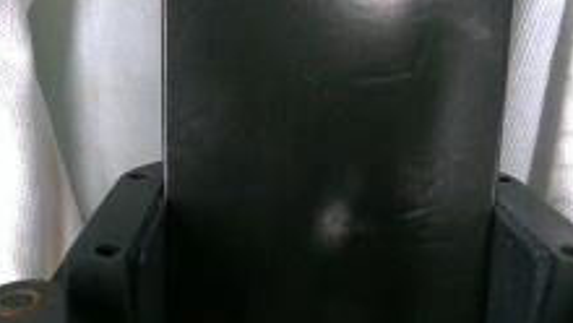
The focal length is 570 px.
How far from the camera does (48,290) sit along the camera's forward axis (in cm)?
7.1

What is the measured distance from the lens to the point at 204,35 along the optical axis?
79mm

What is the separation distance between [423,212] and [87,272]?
0.046 meters

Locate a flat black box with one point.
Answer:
(337, 154)

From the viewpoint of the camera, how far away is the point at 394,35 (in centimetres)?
7.8

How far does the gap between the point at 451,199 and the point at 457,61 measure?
0.063 feet

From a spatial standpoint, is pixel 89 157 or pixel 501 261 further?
pixel 89 157

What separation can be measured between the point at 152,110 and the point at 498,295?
0.103 metres

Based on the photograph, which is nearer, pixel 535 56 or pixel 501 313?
pixel 501 313

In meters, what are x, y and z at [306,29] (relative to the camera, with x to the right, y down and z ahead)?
(0.003, -0.018, 0.079)

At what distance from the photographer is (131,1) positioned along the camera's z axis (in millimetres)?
150

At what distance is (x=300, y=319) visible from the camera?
0.081m

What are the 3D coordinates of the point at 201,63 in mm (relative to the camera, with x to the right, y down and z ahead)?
(-12, -13, 79)

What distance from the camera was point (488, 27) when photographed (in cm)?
8.0

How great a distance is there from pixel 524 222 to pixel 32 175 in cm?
9.1

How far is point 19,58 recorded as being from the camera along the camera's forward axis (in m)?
0.114

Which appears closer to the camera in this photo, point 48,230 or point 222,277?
point 222,277

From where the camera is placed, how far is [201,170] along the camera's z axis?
0.080 meters
